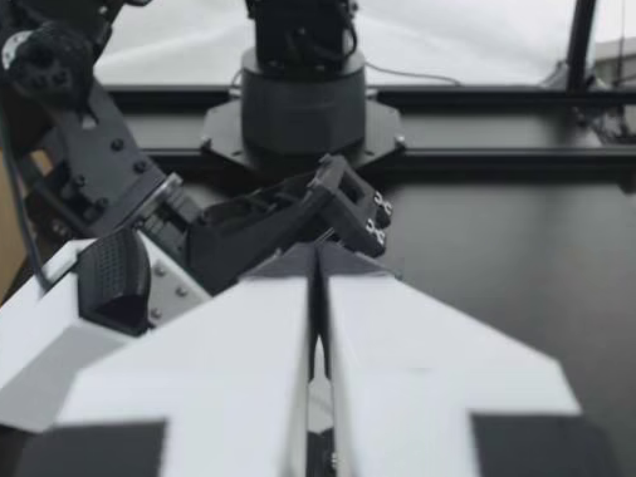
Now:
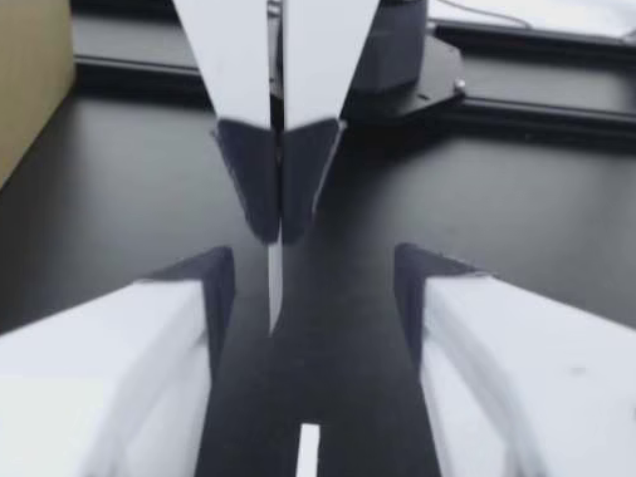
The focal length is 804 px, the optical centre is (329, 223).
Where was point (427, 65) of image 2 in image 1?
[370, 127]
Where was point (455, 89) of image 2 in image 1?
[396, 144]
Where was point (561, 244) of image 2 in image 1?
[500, 262]
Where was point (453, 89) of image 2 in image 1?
[394, 144]
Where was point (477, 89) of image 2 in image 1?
[416, 142]
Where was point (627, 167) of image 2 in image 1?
[551, 193]
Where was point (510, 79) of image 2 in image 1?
[446, 130]
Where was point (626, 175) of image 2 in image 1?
[551, 199]
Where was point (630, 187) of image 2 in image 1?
[555, 209]
